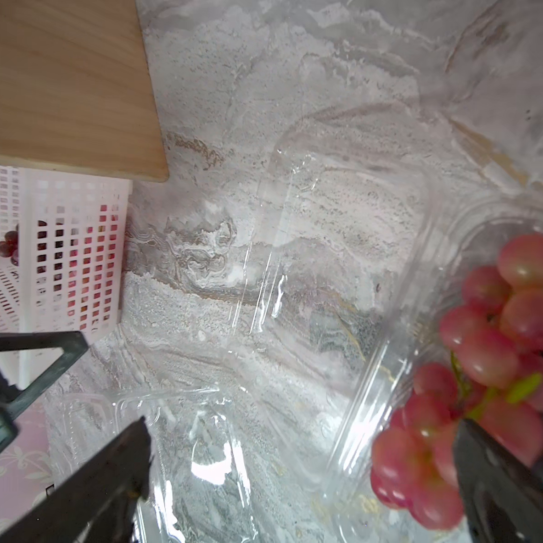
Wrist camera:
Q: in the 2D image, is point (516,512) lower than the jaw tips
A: Yes
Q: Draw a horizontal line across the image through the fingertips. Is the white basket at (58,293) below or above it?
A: Above
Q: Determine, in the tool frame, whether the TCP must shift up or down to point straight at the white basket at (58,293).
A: Down
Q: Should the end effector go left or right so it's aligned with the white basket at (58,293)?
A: Left
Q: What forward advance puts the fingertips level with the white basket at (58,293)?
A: 193 millimeters
